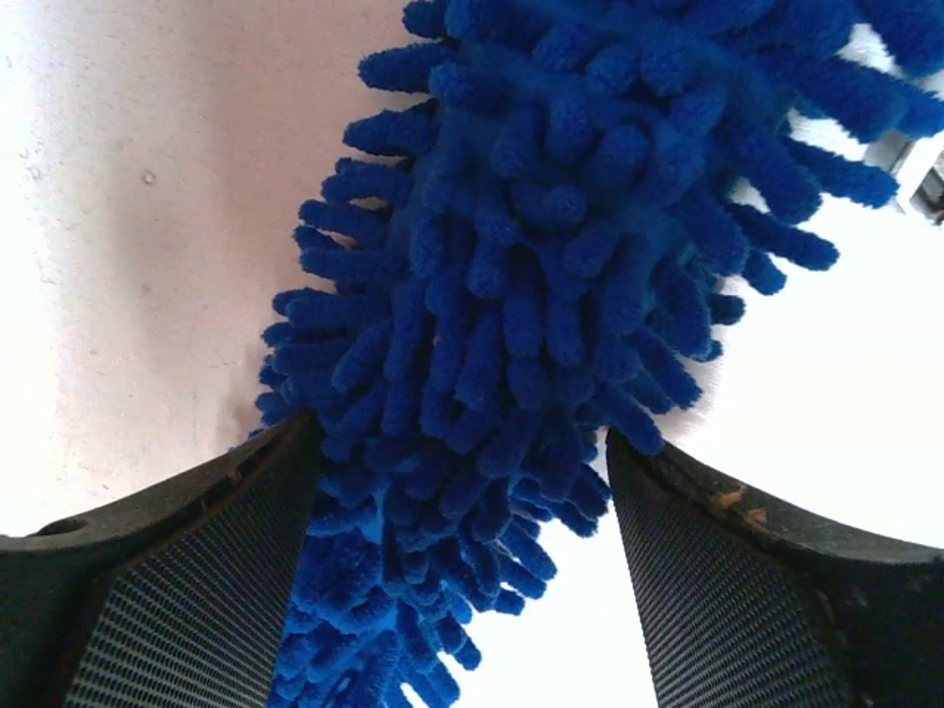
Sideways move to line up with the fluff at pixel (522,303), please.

1.2 centimeters to the right

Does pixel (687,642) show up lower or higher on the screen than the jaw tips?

lower

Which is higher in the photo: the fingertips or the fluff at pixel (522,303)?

the fluff at pixel (522,303)

